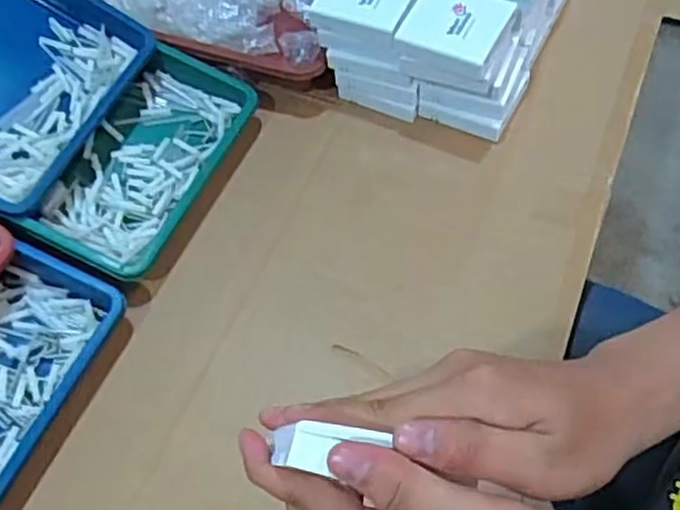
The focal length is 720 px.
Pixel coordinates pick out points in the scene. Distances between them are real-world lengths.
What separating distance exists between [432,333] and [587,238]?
0.168 metres

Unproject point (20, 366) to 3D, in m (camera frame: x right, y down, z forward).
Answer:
(-0.262, 0.092, 0.587)

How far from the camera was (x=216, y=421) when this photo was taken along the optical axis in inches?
22.92

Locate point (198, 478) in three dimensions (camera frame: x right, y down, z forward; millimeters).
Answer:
(-112, 177, 565)

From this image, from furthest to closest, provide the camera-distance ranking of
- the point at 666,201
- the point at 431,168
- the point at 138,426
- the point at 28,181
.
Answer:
the point at 666,201 > the point at 431,168 > the point at 28,181 > the point at 138,426

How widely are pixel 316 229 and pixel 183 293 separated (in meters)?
0.136

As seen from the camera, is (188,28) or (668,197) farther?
(668,197)

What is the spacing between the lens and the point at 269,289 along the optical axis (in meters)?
0.637

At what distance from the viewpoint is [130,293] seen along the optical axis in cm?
63.9

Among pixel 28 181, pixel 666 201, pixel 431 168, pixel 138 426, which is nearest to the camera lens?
pixel 138 426

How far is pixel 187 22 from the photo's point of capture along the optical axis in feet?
2.455

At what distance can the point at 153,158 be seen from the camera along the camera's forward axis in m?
0.693

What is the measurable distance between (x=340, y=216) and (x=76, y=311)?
0.250 meters

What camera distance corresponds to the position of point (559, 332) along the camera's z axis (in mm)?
611

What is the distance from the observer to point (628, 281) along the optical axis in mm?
1436

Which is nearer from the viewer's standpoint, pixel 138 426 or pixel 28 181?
pixel 138 426

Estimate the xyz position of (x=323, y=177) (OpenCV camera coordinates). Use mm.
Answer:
(-16, -75, 703)

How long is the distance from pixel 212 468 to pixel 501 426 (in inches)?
12.70

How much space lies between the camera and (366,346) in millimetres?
604

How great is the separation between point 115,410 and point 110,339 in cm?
6.5

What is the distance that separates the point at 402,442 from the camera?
30.8 centimetres

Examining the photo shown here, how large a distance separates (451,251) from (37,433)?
0.380 m

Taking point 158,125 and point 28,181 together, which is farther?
point 158,125
